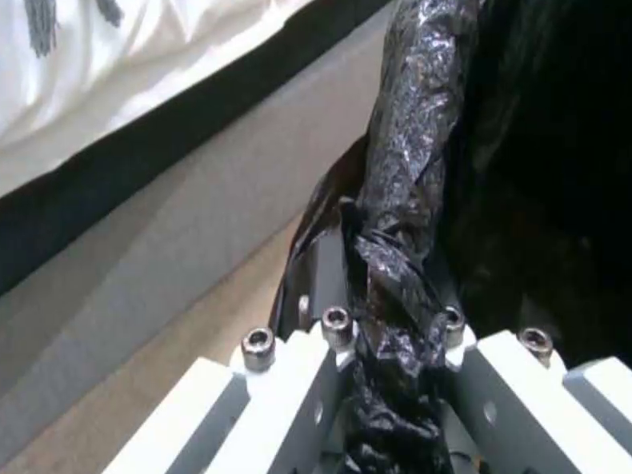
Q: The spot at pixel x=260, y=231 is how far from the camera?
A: 63.9 cm
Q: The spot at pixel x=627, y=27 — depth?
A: 15.1 cm
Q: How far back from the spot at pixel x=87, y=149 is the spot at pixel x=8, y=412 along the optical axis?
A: 8.0 cm
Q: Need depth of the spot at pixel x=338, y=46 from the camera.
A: 68.9 cm
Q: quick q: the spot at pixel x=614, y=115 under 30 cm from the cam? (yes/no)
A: yes
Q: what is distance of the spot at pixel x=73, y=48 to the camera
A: 29.0 cm
